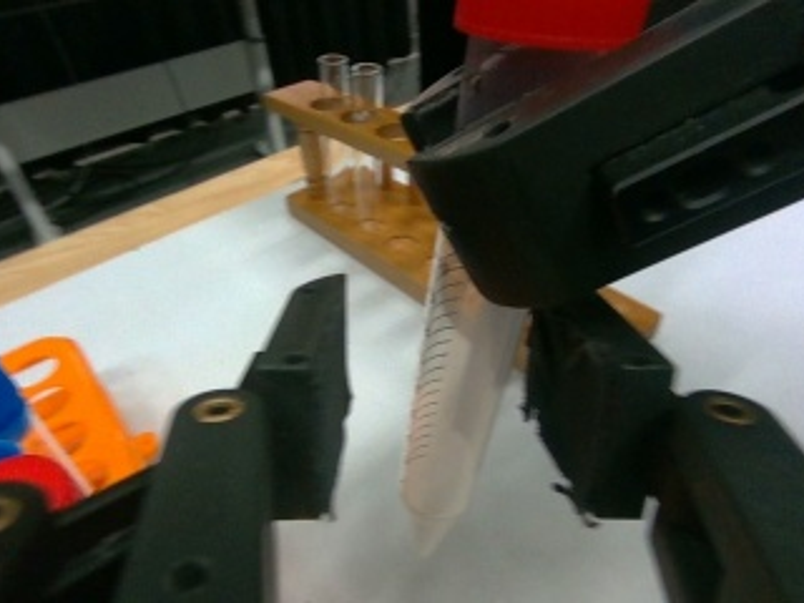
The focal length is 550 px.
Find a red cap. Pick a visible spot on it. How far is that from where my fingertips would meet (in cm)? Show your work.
Where the fingertips would meet: at (436, 339), depth: about 11.4 cm
Red cap: at (551, 23), depth: about 6.0 cm
Forward = object depth - fingertip depth = 6.0 - 11.4 = -5.4 cm
Right of the fingertips: about 0.8 cm
Down from the fingertips: about -3.8 cm
Total distance = sqrt(forward^2 + right^2 + down^2) = sqrt((-5.4)^2 + 0.8^2 + (-3.8)^2) = 6.7 cm
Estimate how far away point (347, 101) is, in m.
0.312
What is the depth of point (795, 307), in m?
0.281
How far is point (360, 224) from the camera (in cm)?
34.3
